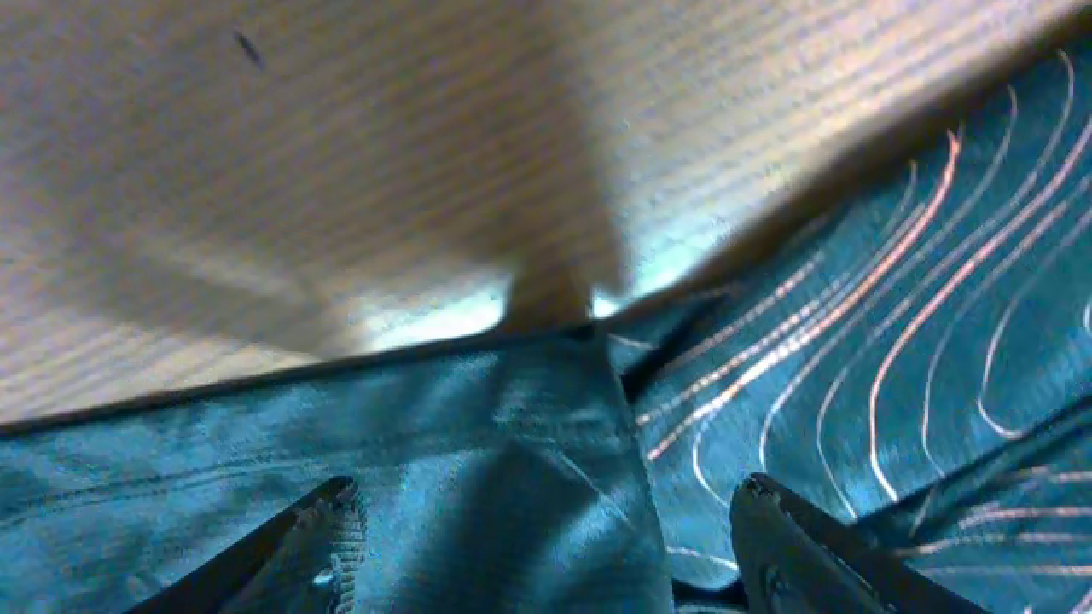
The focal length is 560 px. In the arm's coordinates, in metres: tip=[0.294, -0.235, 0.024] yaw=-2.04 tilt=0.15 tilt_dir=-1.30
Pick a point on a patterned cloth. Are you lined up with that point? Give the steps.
Patterned cloth: pixel (874, 376)
Where the gripper would land: (533, 425)
Error right in the picture ≈ 0.073 m
Error up in the picture ≈ 0.010 m
Picture right, in the arm's axes = (cos(yaw), sin(yaw)) = (cos(-2.04), sin(-2.04)) = (-0.452, -0.892)
Picture up, in the arm's axes = (-sin(yaw), cos(yaw)) = (0.892, -0.452)
Move = error right × picture right + error up × picture up = 0.073 × (-0.452, -0.892) + 0.010 × (0.892, -0.452) = (-0.024, -0.070) m
New position = tip + move = (0.294, -0.235) + (-0.024, -0.070) = (0.270, -0.305) m
Distance to move = √((-0.024)² + (-0.070)²) = 0.074 m
Lined up (within 0.02 m)? 0.074 ≥ 0.02, so no
